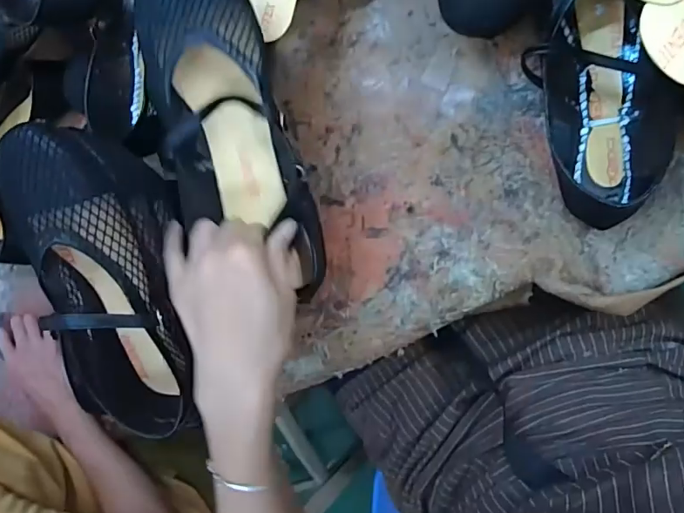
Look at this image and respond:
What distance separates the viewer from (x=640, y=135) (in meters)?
0.334

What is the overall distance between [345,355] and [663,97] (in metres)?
0.339

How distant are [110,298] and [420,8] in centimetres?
33.7

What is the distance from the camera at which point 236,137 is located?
0.396 meters

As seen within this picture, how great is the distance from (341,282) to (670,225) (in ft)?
0.890

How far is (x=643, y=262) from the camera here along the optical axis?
1.154 feet

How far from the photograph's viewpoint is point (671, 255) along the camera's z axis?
34.4 centimetres

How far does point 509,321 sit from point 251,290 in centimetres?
28.1

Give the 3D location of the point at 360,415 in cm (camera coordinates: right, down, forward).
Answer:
(1.5, 16.8, 55.2)

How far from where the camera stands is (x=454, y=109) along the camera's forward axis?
15.84 inches

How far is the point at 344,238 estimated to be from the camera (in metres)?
0.458

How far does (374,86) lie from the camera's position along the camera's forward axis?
1.404ft

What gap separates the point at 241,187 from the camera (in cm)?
40.7

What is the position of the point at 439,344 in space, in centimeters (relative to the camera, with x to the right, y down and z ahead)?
(9.4, 8.9, 52.7)

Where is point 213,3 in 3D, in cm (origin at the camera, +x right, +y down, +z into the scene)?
(-9.4, -16.6, 33.1)

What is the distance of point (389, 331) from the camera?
454 millimetres
